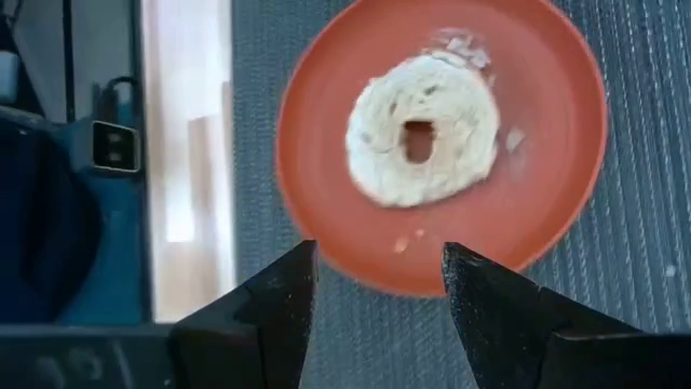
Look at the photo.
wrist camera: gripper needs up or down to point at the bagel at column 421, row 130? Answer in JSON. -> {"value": "up"}
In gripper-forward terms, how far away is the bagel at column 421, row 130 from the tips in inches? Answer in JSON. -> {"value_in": 5.1}
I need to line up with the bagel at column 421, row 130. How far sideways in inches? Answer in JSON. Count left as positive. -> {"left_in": -1.4}
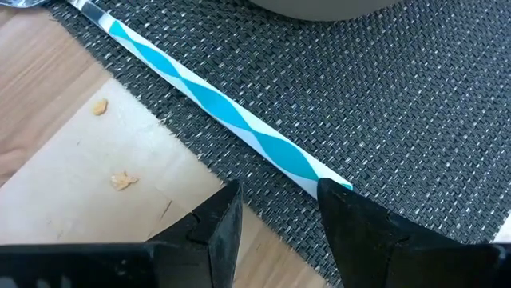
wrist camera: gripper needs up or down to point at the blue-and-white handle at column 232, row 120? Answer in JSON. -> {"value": "up"}
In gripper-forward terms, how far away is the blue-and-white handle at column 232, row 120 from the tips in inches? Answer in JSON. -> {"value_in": 0.6}
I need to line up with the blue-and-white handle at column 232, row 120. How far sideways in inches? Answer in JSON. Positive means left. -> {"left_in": 0.8}
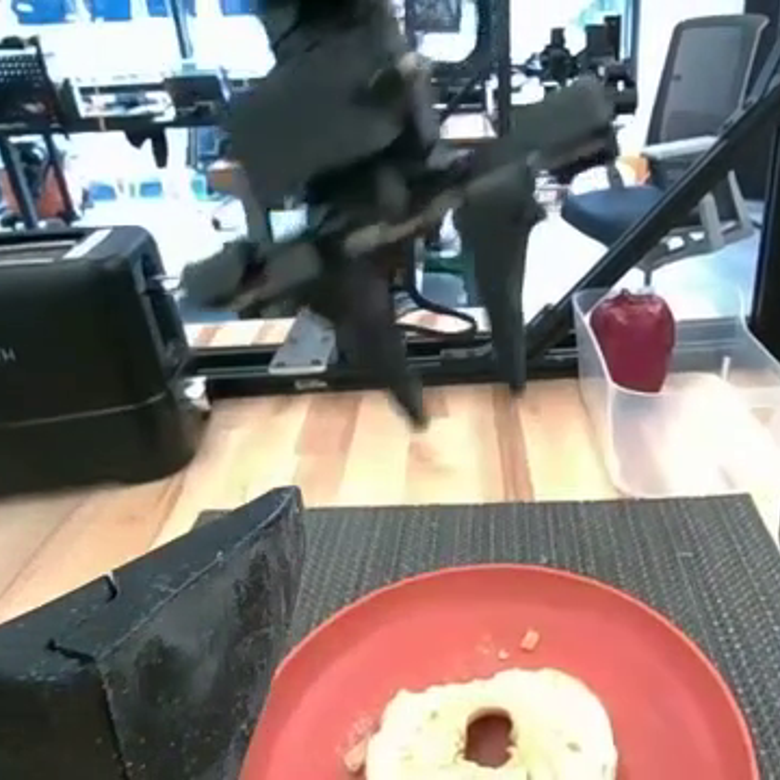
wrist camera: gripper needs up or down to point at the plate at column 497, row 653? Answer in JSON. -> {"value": "down"}
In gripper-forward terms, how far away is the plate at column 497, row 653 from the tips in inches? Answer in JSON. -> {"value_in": 7.0}
